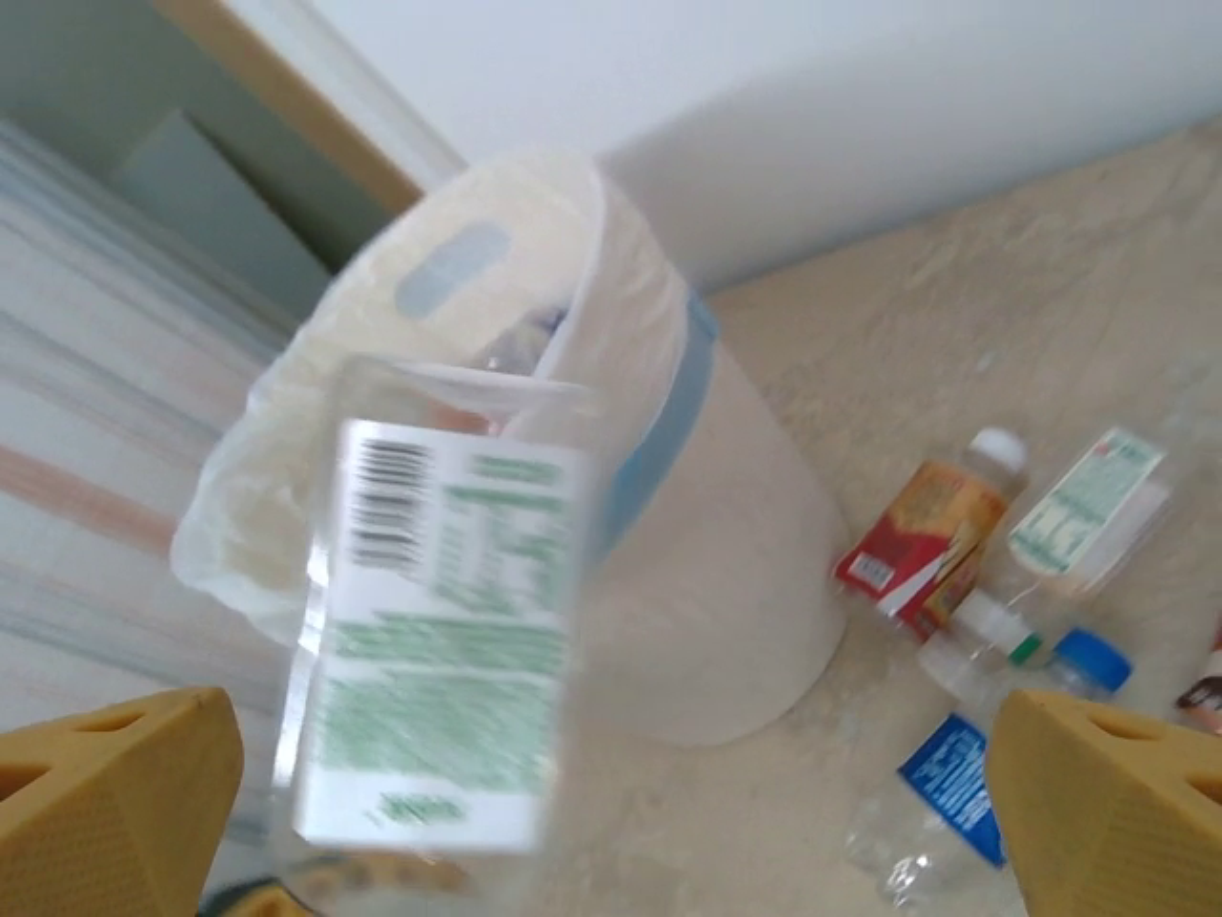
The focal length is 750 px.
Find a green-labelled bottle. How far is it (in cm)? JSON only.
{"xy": [440, 648], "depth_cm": 16.2}
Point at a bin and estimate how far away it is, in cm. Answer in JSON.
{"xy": [737, 575], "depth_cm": 37.1}
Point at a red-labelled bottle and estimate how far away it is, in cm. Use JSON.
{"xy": [927, 526], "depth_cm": 40.8}
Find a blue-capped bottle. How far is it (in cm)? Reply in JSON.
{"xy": [957, 784], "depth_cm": 33.8}
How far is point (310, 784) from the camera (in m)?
0.159
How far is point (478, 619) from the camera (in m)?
0.163
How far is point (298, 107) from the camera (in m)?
0.654
